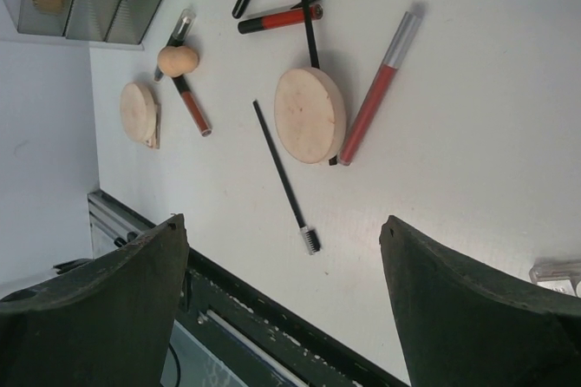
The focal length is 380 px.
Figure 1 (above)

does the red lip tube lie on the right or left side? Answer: right
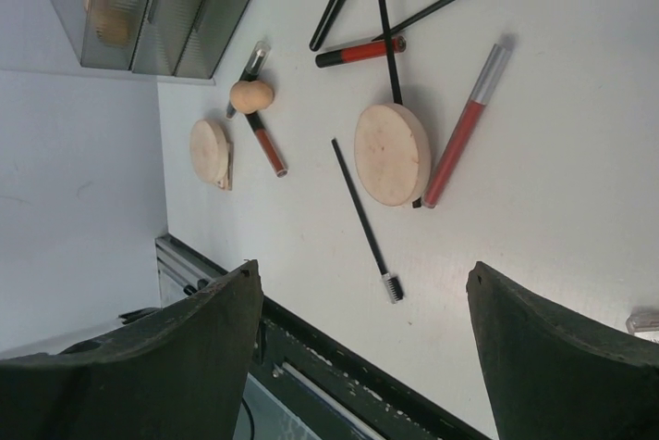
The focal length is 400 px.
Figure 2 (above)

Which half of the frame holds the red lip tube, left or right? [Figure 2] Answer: right
